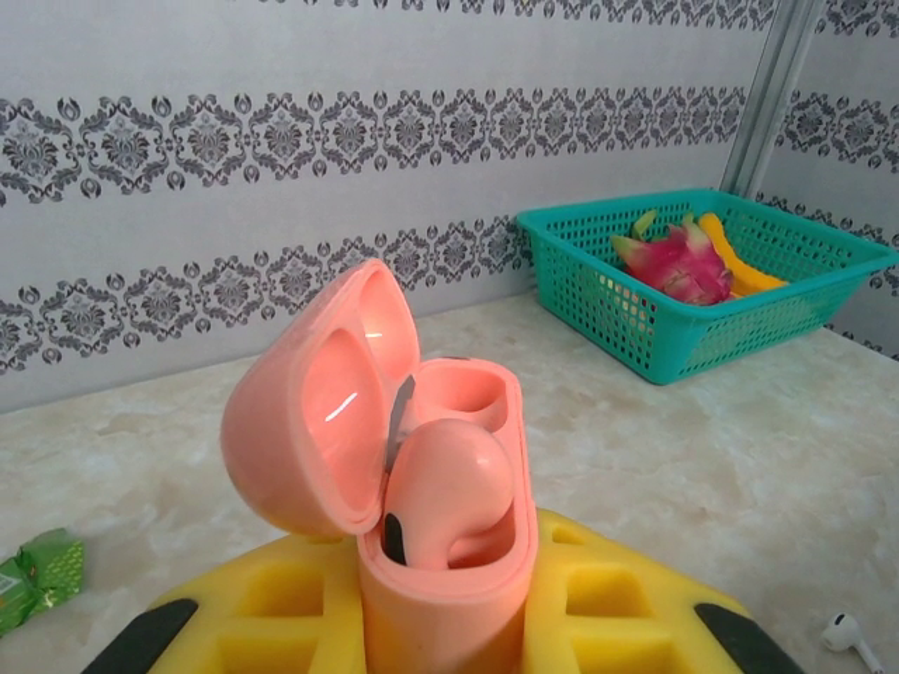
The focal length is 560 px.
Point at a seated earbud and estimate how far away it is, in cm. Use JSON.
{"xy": [451, 487], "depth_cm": 6.0}
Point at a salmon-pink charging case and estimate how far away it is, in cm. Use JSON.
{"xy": [306, 434], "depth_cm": 5.5}
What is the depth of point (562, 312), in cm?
62.5
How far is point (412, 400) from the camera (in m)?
0.091
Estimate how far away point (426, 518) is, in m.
0.060
